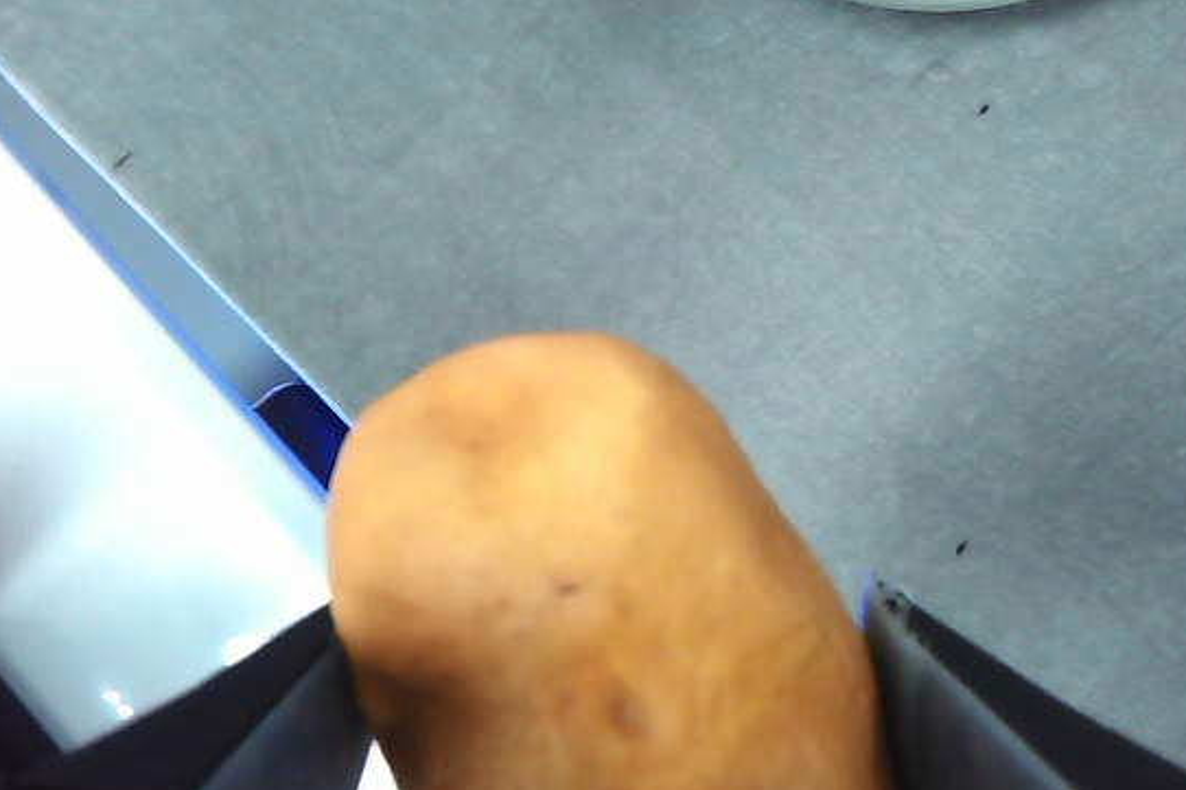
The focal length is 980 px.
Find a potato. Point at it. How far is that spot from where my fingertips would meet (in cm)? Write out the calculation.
Where the fingertips would meet: pixel (640, 604), depth: about 13.4 cm
Potato: pixel (611, 664), depth: about 9.4 cm
Ahead = object depth - fingertip depth = 9.4 - 13.4 = -4.0 cm
Right of the fingertips: about -0.3 cm
Down from the fingertips: about -0.2 cm
Straight-line distance = sqrt(ahead^2 + right^2 + down^2) = sqrt((-4.0)^2 + (-0.3)^2 + (-0.2)^2) = 4.0 cm
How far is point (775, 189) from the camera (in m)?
0.374
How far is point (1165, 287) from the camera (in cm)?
36.6
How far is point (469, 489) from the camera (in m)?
0.099
